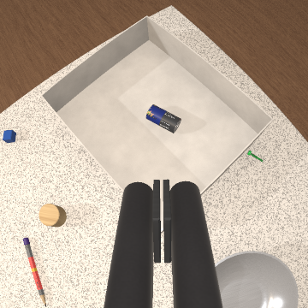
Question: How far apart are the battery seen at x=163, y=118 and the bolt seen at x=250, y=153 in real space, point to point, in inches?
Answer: ~5.8 inches

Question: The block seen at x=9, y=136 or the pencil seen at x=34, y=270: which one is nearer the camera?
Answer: Looks like the pencil.

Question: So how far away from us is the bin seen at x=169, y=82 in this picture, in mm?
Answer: Estimated at 472 millimetres.

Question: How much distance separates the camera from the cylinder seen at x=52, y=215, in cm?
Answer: That's 38.4 centimetres.

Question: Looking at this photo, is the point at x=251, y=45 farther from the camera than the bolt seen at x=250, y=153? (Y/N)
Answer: Y

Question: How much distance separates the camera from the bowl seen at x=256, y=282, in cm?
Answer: Its depth is about 36.9 centimetres.

